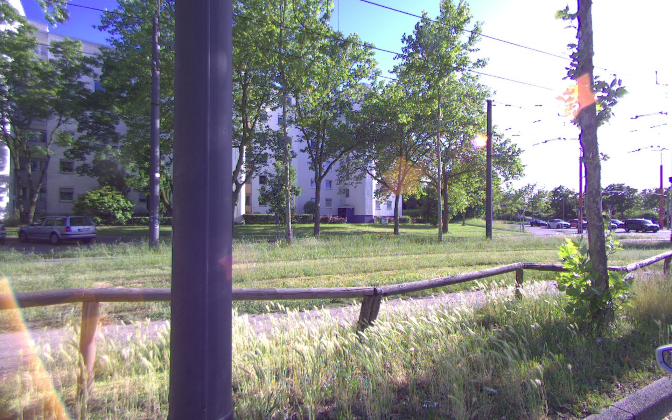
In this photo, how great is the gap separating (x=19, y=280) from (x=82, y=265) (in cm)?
223

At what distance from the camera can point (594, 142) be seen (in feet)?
14.0

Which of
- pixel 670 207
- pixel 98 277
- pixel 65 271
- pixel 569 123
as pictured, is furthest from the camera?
pixel 670 207

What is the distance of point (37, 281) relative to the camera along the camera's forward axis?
20.8ft

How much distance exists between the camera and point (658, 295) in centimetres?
487

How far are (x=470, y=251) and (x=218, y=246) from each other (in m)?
9.34

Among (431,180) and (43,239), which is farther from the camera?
(431,180)

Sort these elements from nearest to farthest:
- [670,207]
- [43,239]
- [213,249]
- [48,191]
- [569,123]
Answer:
1. [569,123]
2. [213,249]
3. [43,239]
4. [670,207]
5. [48,191]

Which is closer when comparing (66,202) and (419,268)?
(419,268)

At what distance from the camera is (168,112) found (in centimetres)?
181

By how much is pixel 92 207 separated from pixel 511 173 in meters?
39.2

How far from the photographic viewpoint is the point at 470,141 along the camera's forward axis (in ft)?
87.6

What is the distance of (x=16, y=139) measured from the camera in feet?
87.2

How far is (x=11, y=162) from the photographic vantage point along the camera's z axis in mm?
31337

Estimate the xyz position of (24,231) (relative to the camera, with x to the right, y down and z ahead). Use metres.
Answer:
(-16.54, 0.96, 18.16)

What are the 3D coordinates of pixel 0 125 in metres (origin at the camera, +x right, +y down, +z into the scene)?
(-24.53, -6.11, 25.04)

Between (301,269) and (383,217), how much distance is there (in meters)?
39.7

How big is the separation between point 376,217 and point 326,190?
28.5 feet

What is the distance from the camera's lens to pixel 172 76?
5.90 ft

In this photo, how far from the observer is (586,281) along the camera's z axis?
438cm

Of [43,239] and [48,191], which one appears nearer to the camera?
[43,239]

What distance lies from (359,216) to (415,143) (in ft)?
74.5

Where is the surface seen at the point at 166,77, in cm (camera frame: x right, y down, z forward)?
(-92, -69, 185)
